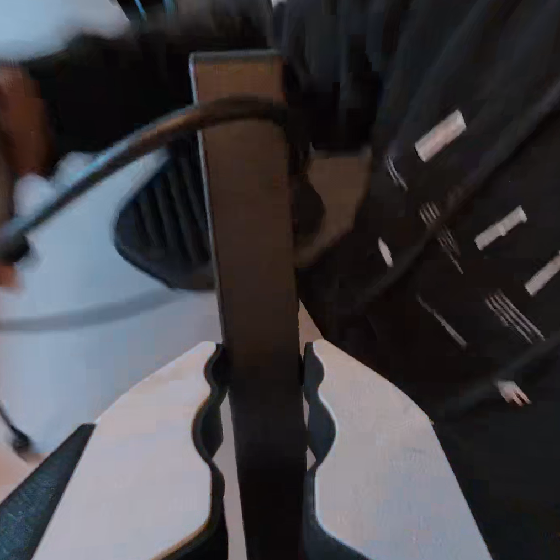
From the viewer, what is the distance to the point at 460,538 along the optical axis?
6.4cm

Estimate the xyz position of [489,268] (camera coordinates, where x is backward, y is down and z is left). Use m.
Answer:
(-0.324, -0.004, -0.145)

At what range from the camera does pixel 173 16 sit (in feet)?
1.18

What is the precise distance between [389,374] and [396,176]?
0.16 m

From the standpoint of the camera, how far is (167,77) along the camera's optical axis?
34.8 cm

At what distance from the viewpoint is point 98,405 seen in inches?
13.90

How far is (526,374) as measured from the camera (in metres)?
0.30

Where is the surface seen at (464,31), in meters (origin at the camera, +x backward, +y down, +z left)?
(-0.344, -0.158, -0.122)

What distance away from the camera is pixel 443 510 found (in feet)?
0.23

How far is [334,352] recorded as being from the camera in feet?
0.39

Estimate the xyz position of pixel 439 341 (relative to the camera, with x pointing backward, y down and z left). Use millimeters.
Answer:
(-351, 51, -125)

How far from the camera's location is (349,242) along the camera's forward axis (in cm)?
43.2

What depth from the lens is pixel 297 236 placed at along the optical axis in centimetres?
55.7
